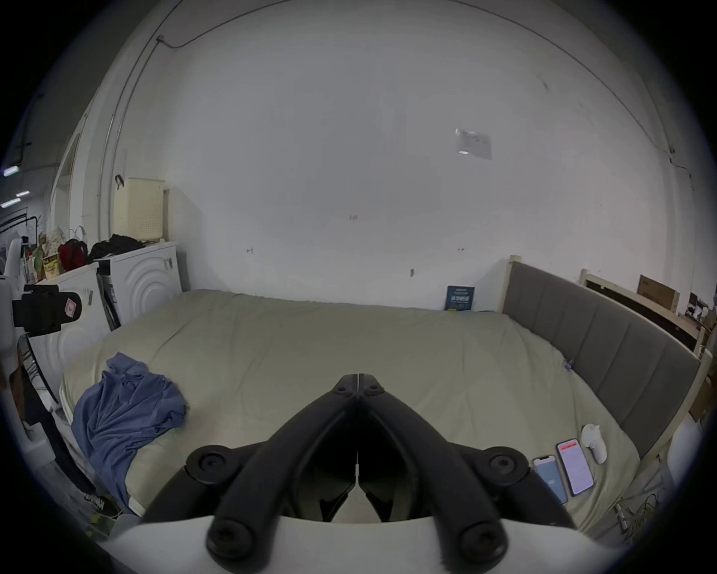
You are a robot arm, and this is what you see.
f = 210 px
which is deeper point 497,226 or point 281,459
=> point 497,226
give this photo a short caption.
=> a robot gripper reaches over a bed with a greenish sheet against a plain white wall.
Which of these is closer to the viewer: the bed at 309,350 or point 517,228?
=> the bed at 309,350
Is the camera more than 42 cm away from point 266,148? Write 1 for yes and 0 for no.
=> 1
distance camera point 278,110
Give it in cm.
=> 94.2 cm
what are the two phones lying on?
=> the bed
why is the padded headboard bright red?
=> it's not red, the padded headboard is grey.
